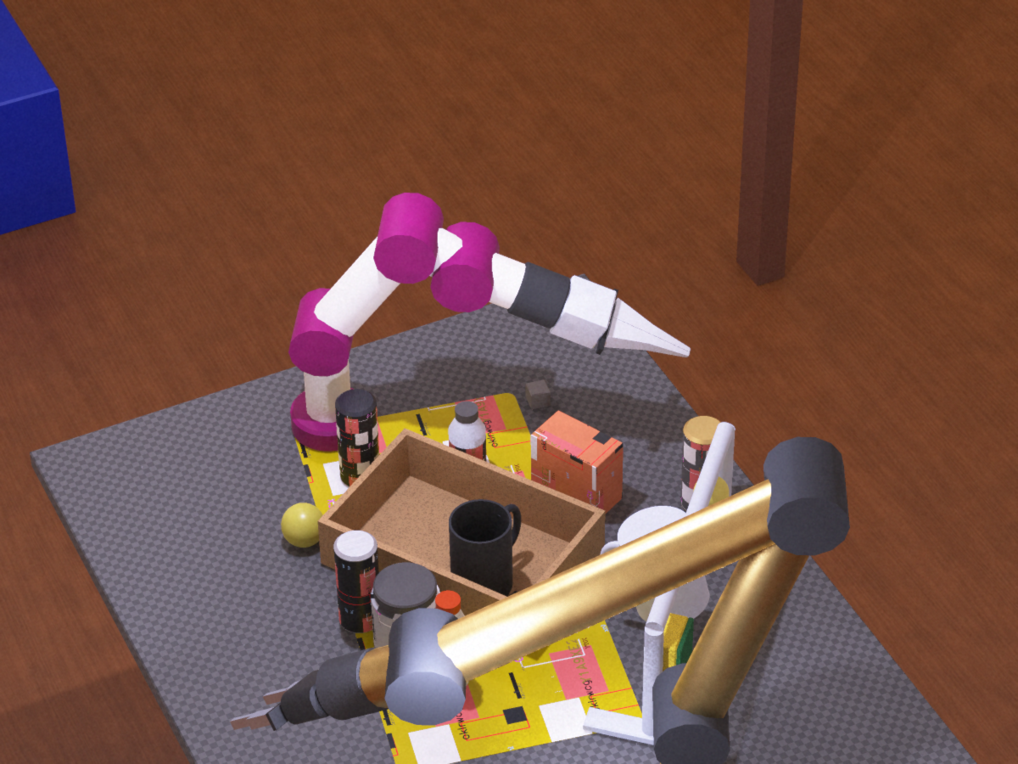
Q: Which one is closer up, the ball at pixel (301, 525) or the spot at (688, 222)?
A: ball at pixel (301, 525)
Q: Which one is closer up, the spot at (253, 129) or the mug at pixel (483, 542)?
A: mug at pixel (483, 542)
Q: What's the depth of the cube at pixel (538, 394) in this frame? (in m) Just the number.
A: 3.85
Q: Depth reading at the can at pixel (356, 433)? (in m) Just the number.
A: 3.69
Q: Of the spot at (328, 274) and the spot at (307, 301), which sits deeper in the scene?
A: spot at (328, 274)
